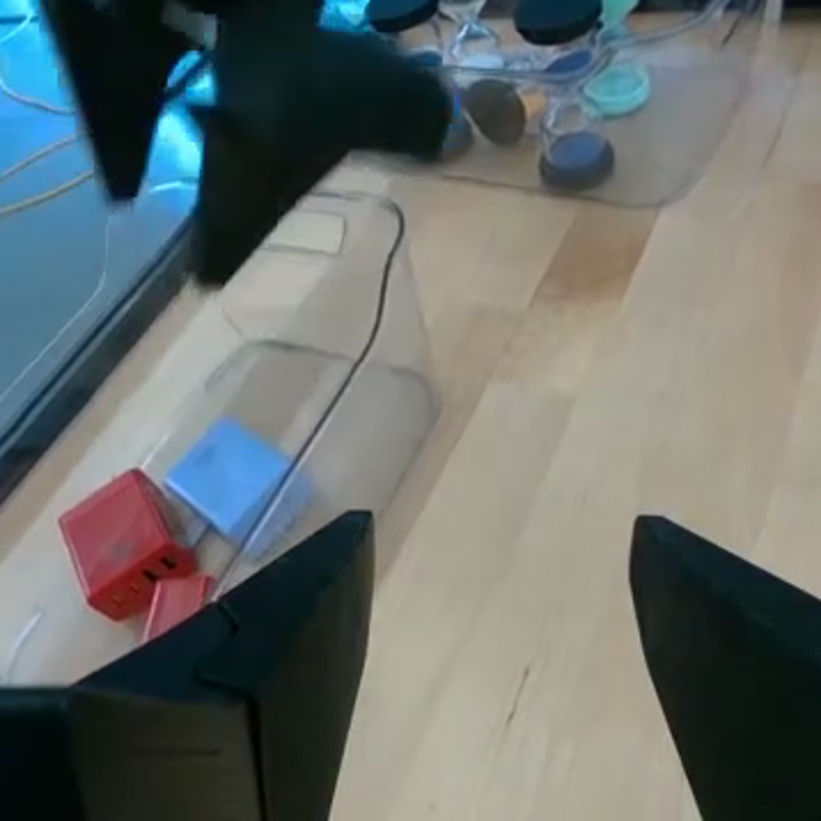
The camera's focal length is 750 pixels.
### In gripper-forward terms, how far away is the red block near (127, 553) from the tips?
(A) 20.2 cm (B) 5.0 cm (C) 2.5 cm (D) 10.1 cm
(A) 20.2 cm

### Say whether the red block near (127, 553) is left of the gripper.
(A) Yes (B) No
(A) Yes

